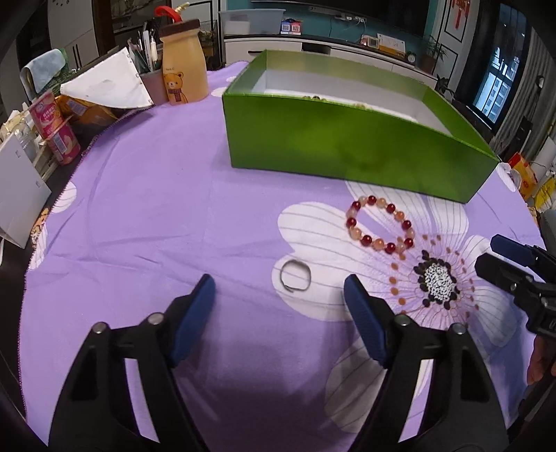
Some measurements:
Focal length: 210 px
Of the point at (294, 389) and the point at (320, 285), the camera is farther from the point at (320, 285).
Of the purple flowered tablecloth @ (156, 209) and the point at (156, 167), the camera is farther from the point at (156, 167).
Of the point at (342, 162) and the point at (276, 241), the camera is farther from the point at (342, 162).
Of the point at (186, 350) and the point at (452, 229), the camera is farther from the point at (452, 229).
The distance of the point at (186, 350) from the point at (294, 389) is about 6.8 centimetres.
The purple flowered tablecloth @ (156, 209) lies at a distance from the point at (320, 285) of about 14.2 centimetres.
